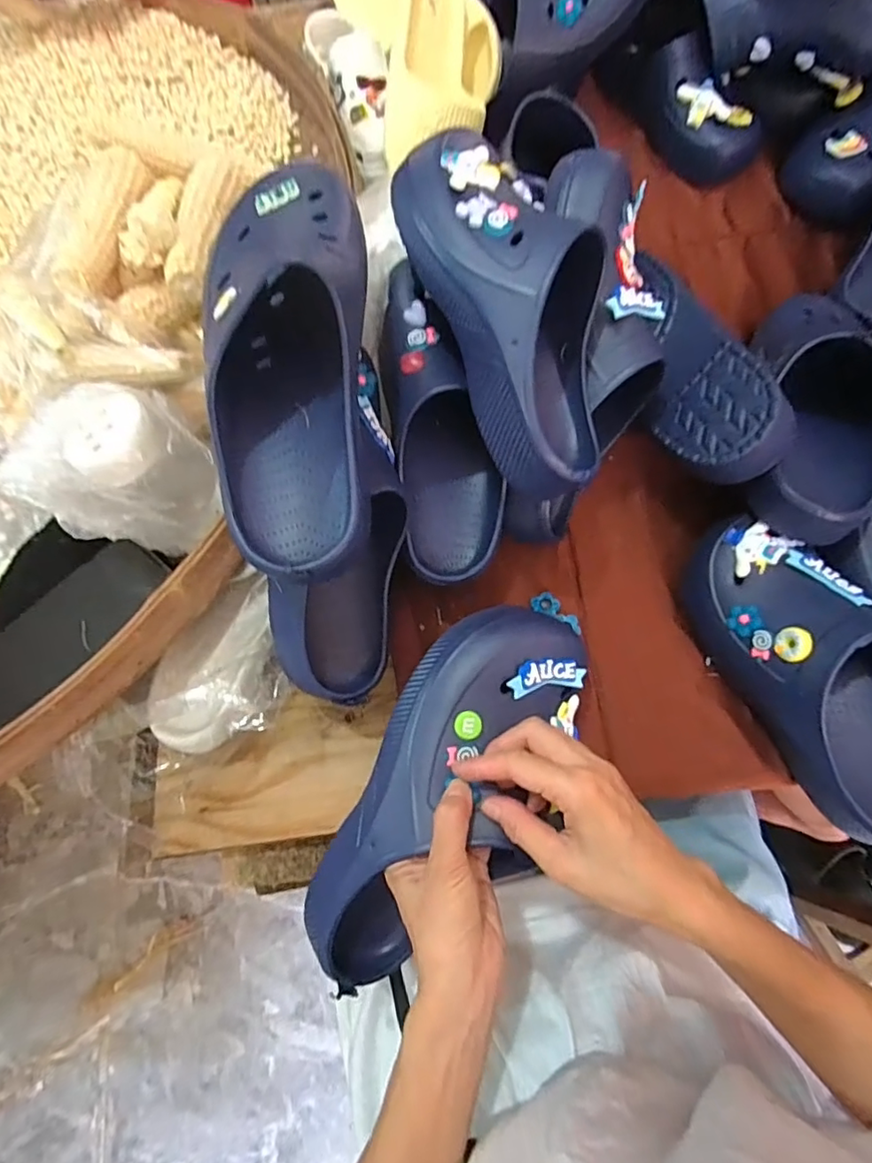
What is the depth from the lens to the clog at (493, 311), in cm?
39.3
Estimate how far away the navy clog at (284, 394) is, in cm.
35.9
